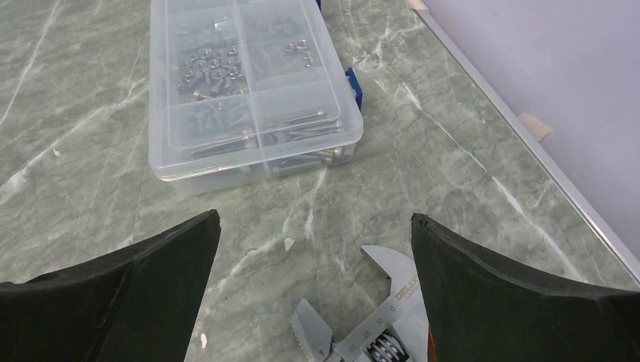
Q1. What's the distance to point 510,164 from the camera position?
A: 165.9 cm
B: 46.5 cm
C: 87.8 cm
D: 24.6 cm
A1. D

Q2. Which is further off, point 597,340 or point 297,67?
A: point 597,340
B: point 297,67
A2. B

Q3. What is the distance between point 232,270 and point 297,67, measured point to point?
A: 23.9 cm
B: 10.9 cm
C: 16.2 cm
D: 35.4 cm
A3. C

